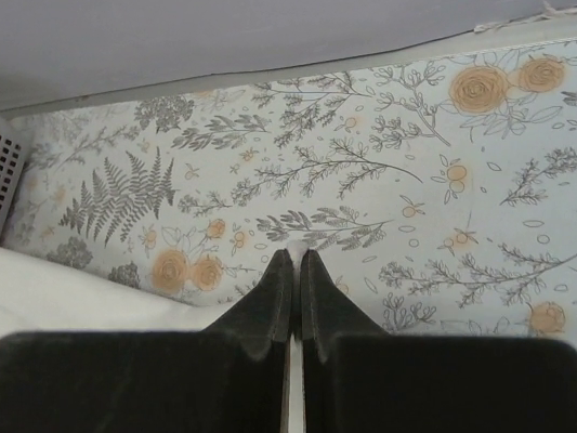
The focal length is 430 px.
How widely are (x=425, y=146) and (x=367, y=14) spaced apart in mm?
120

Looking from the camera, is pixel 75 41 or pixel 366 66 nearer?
pixel 366 66

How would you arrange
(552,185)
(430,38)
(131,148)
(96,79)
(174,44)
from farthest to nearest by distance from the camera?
1. (96,79)
2. (131,148)
3. (174,44)
4. (430,38)
5. (552,185)

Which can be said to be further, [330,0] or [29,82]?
[29,82]

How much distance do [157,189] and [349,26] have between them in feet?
0.755

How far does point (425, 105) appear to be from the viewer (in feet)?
1.032

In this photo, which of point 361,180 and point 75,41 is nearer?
point 361,180

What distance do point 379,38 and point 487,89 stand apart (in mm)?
104

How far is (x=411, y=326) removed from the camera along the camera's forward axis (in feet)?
0.906

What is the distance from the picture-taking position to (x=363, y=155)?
1.070 feet

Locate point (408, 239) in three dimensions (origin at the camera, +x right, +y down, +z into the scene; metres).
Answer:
(0.083, 0.016, 0.293)

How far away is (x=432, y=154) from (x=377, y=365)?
0.954 ft

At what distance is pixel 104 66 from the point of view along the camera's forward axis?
18.22 inches

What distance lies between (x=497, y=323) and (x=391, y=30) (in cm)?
24.0

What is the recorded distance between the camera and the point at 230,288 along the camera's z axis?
346 millimetres

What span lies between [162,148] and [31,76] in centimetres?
22.1

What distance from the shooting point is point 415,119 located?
31.5 cm

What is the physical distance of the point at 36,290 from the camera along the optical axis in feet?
1.142

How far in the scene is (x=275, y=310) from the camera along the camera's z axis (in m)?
0.091

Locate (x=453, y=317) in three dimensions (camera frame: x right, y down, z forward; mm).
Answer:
(104, 64, 267)

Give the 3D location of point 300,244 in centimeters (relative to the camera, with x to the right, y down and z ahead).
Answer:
(0.9, 2.1, 32.8)

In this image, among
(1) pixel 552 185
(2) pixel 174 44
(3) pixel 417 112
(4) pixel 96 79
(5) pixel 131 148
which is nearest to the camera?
(1) pixel 552 185

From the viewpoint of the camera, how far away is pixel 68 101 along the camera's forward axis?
21.04 inches
